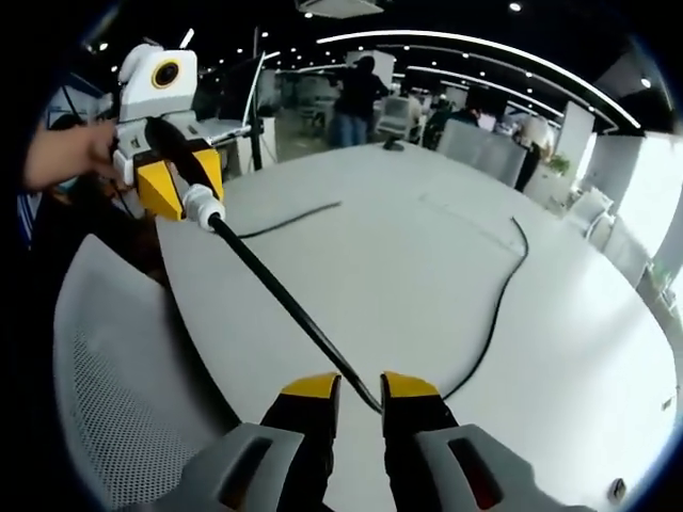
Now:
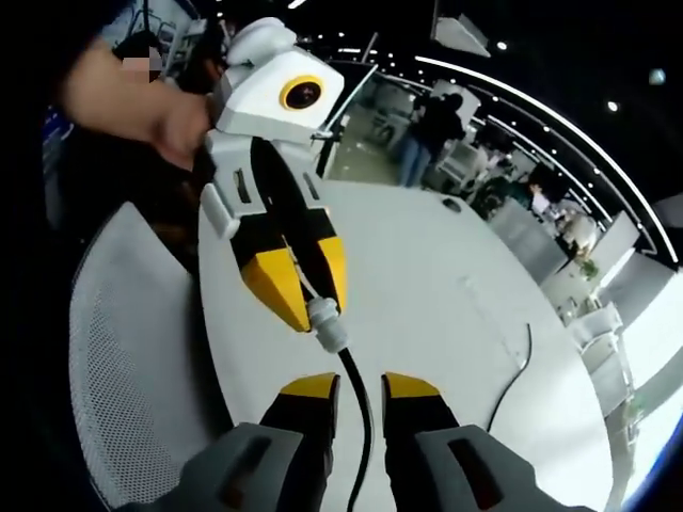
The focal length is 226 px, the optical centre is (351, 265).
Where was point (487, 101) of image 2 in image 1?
[400, 54]
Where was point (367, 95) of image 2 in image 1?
[288, 95]
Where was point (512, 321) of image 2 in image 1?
[492, 217]
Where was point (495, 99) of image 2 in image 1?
[407, 48]
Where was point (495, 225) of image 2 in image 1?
[444, 150]
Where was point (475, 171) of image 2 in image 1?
[413, 118]
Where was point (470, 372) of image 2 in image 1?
[463, 270]
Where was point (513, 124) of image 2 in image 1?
[434, 64]
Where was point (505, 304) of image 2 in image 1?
[478, 206]
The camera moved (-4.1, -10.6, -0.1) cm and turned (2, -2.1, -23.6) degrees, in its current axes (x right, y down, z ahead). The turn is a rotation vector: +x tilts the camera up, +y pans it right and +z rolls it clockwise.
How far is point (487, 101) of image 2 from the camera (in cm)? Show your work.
Same point in image 1: (400, 54)
Lens distortion: too large to triangulate
Depth ≈ 364.1 cm
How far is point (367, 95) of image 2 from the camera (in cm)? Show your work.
Same point in image 1: (288, 95)
Lens distortion: too large to triangulate
Depth ≈ 399.1 cm
